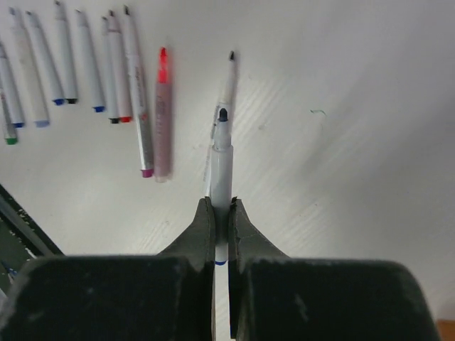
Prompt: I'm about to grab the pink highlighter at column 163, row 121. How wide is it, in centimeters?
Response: 1.3 centimeters.

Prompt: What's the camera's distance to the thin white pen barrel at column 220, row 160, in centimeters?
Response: 11.3 centimeters.

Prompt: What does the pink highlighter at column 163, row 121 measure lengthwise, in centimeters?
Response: 10.3 centimeters.

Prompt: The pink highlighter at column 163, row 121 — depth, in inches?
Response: 8.6 inches.

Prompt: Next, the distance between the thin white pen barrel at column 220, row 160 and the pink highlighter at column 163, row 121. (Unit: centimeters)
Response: 12.1 centimeters.

